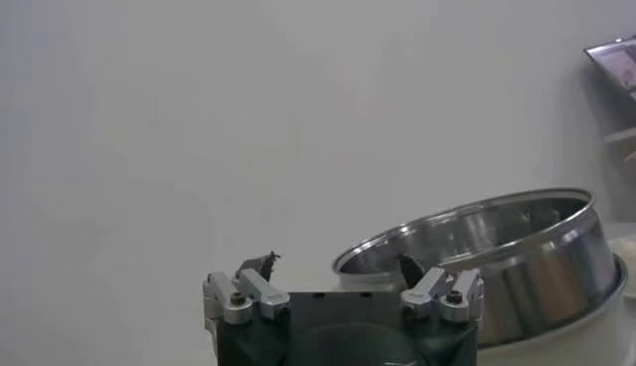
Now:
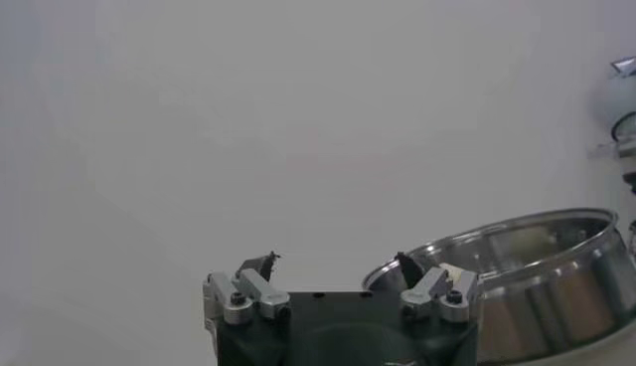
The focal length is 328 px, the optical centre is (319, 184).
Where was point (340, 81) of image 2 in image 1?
[316, 53]
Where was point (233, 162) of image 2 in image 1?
[200, 138]
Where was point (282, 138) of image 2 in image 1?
[254, 113]
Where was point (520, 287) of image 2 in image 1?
[496, 269]
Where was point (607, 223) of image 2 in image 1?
[584, 203]
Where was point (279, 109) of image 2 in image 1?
[251, 82]
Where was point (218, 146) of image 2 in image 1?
[183, 120]
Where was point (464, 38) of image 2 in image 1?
[445, 13]
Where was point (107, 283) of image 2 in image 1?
[62, 267]
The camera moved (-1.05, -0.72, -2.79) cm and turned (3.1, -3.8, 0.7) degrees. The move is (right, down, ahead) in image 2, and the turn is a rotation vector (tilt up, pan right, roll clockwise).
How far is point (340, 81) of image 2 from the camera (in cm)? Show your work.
Same point in image 1: (316, 53)
Lens distortion: small
Without the rotation = (316, 53) rotated by (-3.1, 3.8, -0.7) degrees = (336, 73)
Disparity in y = 73 - 81 = -8 px, too small to triangulate
Depth ~ 74.0 cm
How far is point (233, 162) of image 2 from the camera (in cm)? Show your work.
Same point in image 1: (200, 138)
Lens distortion: small
Without the rotation = (200, 138) rotated by (-3.1, 3.8, -0.7) degrees = (224, 158)
Disparity in x = 224 - 233 = -9 px, too small to triangulate
Depth ~ 69.6 cm
